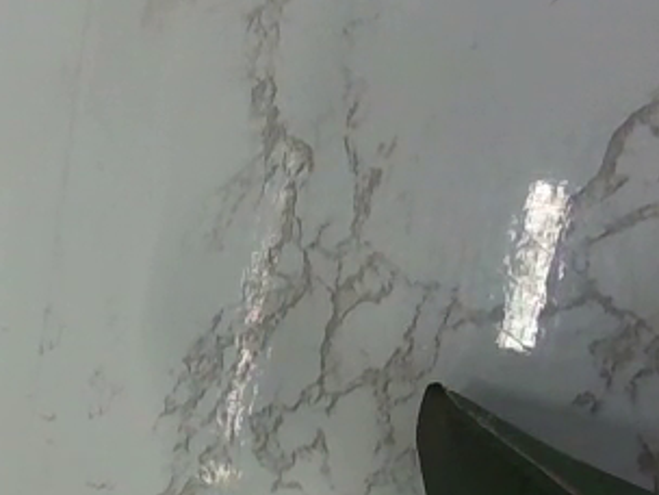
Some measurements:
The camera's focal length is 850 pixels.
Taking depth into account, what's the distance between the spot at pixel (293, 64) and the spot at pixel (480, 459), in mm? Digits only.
89
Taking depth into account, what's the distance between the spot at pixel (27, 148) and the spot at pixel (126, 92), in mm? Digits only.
41
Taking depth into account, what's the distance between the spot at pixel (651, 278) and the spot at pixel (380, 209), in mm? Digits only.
49
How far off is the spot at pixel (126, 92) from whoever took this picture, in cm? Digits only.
20
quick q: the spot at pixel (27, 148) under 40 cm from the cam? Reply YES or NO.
YES
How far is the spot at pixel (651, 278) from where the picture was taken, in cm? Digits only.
14
